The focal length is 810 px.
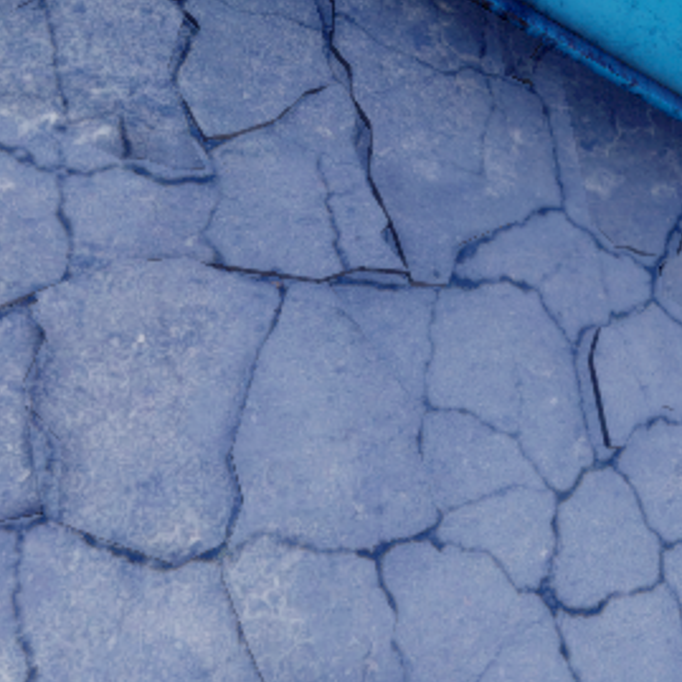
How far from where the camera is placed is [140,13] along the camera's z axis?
12.2ft

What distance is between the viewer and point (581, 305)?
384cm

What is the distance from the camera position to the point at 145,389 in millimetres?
3195

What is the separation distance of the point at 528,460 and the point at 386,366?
29.6 inches

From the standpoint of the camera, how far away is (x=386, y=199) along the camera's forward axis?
369 centimetres

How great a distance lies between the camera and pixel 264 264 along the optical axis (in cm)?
345

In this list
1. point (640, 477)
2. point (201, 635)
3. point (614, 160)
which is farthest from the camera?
point (614, 160)

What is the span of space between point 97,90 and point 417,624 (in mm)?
2509

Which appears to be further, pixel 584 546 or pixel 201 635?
pixel 584 546

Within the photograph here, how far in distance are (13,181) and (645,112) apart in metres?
3.14

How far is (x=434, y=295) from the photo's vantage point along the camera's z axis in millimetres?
3662

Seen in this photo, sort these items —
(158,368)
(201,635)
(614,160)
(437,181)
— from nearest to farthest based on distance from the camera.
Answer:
(201,635), (158,368), (437,181), (614,160)

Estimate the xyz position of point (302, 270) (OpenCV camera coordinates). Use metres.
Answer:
(-0.12, -0.30, 3.47)

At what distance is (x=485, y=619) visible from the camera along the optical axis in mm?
3211

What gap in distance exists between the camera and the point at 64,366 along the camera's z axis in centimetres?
316

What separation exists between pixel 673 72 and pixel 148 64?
2304mm

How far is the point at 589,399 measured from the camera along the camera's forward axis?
3670 mm

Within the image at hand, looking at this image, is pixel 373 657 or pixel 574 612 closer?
pixel 373 657

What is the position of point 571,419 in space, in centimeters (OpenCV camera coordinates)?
(107, 36, 361)

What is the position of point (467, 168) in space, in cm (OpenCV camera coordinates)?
(64, -85, 392)

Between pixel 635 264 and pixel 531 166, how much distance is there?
75 centimetres

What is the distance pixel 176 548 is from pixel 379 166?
6.02ft

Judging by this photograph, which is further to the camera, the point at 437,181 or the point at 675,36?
the point at 437,181
